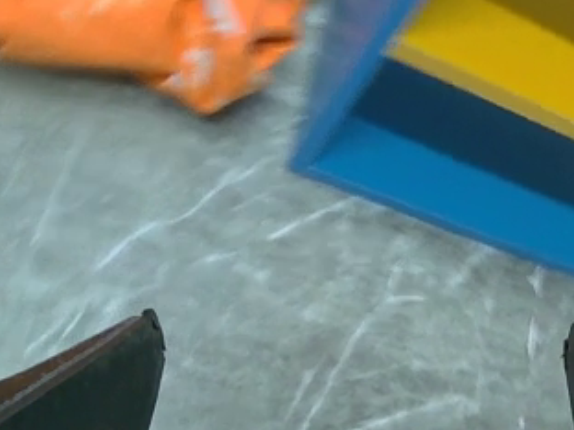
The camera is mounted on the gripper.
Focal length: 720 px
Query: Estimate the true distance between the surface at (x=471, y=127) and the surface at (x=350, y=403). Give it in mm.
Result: 228 millimetres
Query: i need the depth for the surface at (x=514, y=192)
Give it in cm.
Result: 51.1 centimetres
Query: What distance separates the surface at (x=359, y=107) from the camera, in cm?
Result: 49.8 centimetres
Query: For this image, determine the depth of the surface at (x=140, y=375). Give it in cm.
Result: 14.1 centimetres
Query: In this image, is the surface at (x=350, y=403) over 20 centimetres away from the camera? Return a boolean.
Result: true
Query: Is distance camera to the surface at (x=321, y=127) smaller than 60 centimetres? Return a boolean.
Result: true
